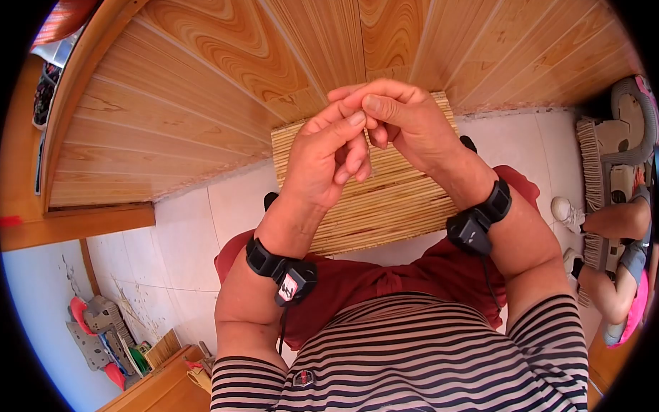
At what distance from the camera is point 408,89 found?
0.178 metres

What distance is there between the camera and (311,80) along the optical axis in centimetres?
32.4

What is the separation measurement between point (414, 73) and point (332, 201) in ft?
1.040

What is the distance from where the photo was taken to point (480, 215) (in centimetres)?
20.4

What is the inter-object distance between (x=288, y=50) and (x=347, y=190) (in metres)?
0.316

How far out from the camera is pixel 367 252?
0.732 meters

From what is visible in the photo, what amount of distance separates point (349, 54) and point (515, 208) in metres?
0.304

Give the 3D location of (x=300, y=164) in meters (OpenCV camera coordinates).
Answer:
(-0.027, -0.038, 0.197)

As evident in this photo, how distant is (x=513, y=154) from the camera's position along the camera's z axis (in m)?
0.620

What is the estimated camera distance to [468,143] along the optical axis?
0.627m

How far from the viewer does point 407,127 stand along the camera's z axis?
177 mm

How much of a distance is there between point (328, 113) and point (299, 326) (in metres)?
0.375

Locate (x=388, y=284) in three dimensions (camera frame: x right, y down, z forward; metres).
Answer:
(0.113, 0.153, 0.394)

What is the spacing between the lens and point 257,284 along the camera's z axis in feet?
0.827

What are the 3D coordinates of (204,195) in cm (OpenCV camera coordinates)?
(-56.9, -4.2, 88.3)

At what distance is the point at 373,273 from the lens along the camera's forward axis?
0.439 m

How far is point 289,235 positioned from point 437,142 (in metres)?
0.176

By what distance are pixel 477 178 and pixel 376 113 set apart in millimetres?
123
